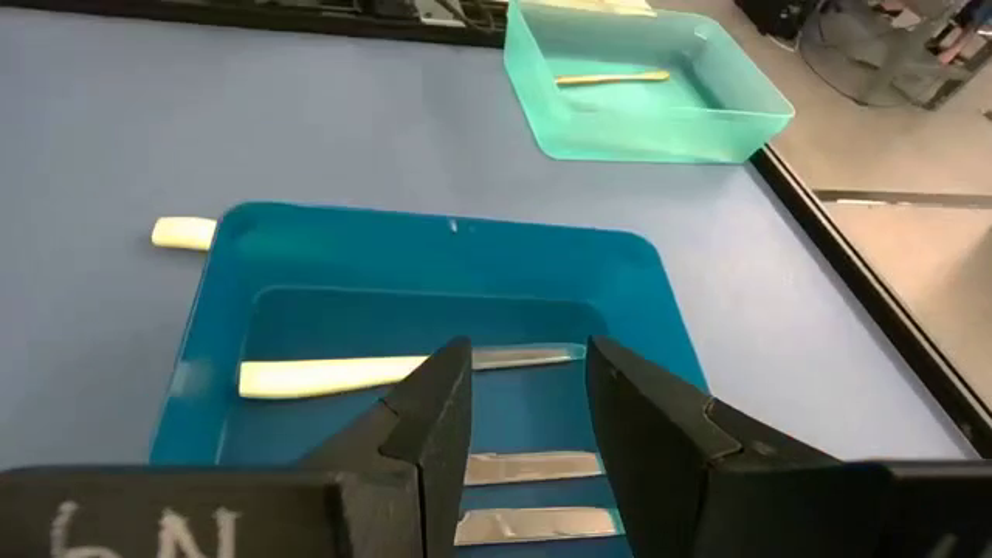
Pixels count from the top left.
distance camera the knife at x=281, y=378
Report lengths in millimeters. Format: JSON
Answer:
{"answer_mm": 269}
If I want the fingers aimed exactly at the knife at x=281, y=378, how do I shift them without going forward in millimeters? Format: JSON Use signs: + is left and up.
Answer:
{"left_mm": 124, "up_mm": -91}
